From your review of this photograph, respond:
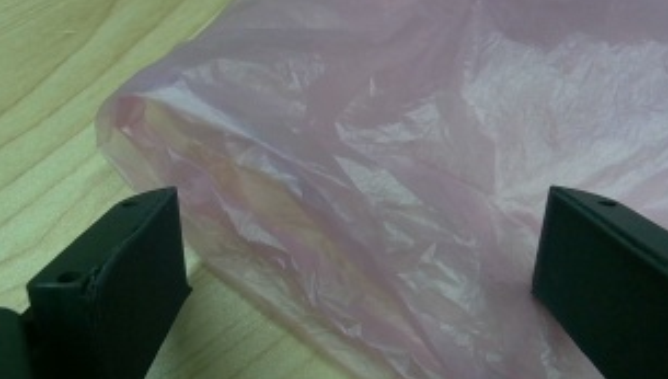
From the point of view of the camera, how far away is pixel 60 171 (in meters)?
0.12

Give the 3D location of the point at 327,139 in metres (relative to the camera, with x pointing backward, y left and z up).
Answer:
(-0.104, 0.001, 0.011)

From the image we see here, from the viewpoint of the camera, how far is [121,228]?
73 mm

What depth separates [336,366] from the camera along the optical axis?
9.5 cm

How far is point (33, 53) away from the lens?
0.14 meters

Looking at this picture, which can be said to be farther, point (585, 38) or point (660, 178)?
point (585, 38)

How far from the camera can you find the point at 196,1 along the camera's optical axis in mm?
146

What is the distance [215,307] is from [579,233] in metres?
0.07

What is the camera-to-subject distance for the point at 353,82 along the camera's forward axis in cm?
11.3

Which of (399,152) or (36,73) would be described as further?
(36,73)

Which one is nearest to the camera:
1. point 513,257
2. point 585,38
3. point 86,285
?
point 86,285

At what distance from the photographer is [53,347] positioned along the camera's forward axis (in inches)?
2.42

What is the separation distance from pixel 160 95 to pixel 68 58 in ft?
0.16

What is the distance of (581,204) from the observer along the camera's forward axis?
0.08 meters

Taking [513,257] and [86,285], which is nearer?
[86,285]

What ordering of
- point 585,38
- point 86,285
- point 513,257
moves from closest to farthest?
point 86,285 → point 513,257 → point 585,38

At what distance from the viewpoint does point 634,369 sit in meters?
0.07

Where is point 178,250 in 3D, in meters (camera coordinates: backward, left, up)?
(-0.090, 0.030, -0.012)

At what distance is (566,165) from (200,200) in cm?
7.8

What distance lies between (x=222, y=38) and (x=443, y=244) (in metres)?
0.08

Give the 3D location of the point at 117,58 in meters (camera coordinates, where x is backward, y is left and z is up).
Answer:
(-0.134, 0.062, 0.037)

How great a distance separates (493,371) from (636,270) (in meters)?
0.04

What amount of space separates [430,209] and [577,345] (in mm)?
35
